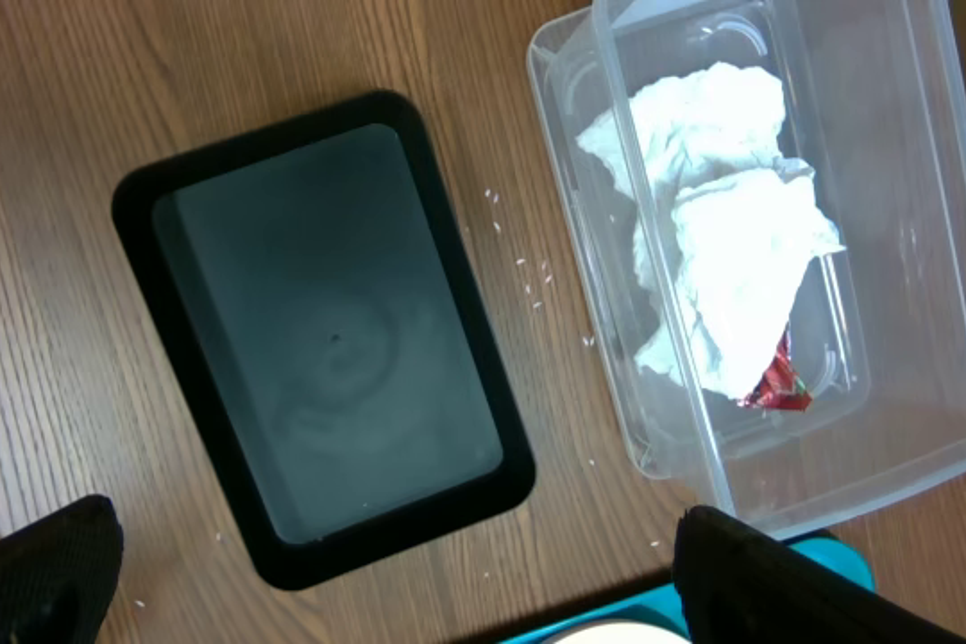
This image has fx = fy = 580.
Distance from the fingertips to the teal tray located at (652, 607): 0.421 m.
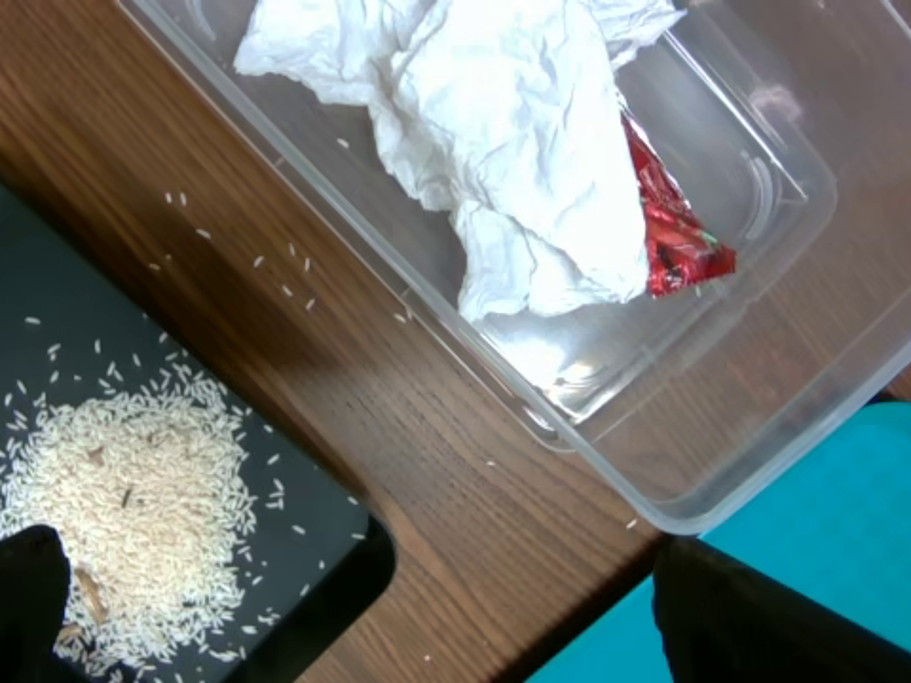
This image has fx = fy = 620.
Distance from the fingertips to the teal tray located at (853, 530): 0.354 m.
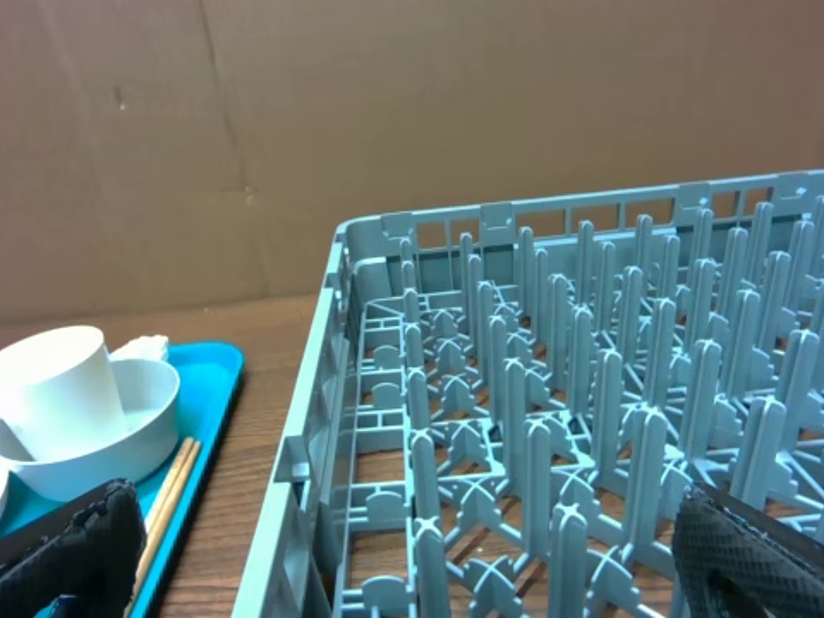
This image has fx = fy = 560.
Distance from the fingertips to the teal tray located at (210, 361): 0.446 m.
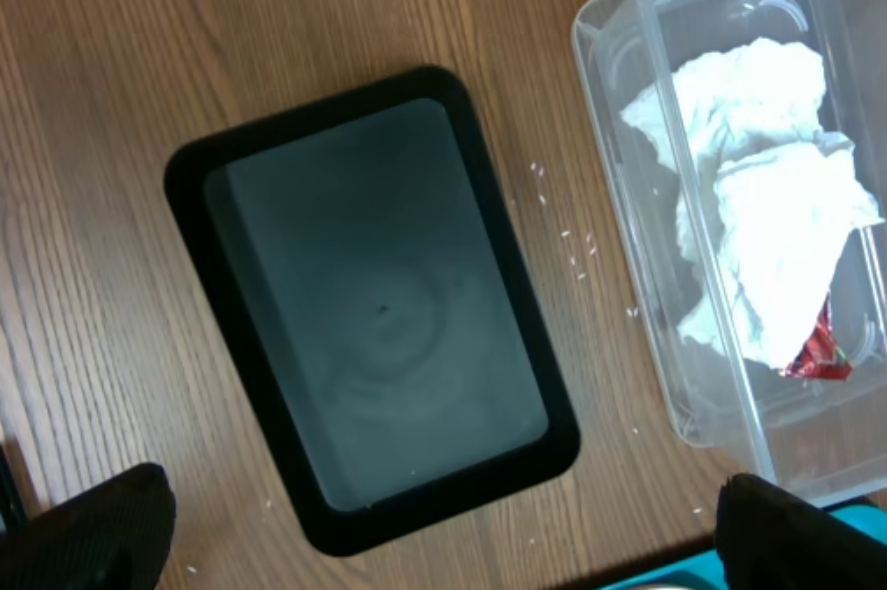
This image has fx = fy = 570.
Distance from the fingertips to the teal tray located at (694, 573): 0.421 m.
